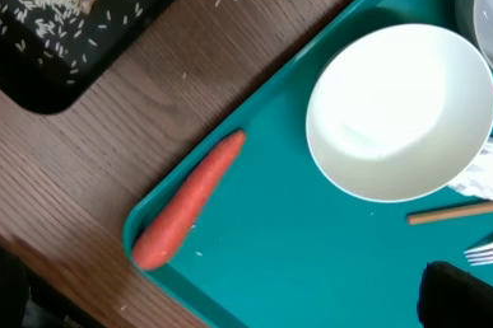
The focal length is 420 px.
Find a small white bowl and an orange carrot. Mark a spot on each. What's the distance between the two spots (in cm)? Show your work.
Small white bowl: pixel (403, 104), depth: about 29.9 cm
Orange carrot: pixel (159, 243), depth: about 31.6 cm
Offset across the image: about 20.7 cm
Depth offset = 31.6 - 29.9 = 1.7 cm
Total distance = sqrt(offset across the image^2 + depth offset^2) = sqrt(20.7^2 + 1.7^2) = 20.8 cm
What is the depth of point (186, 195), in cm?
31.1
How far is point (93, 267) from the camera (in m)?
0.363
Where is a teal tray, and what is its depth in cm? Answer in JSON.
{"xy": [294, 268], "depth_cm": 35.9}
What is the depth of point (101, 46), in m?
0.292
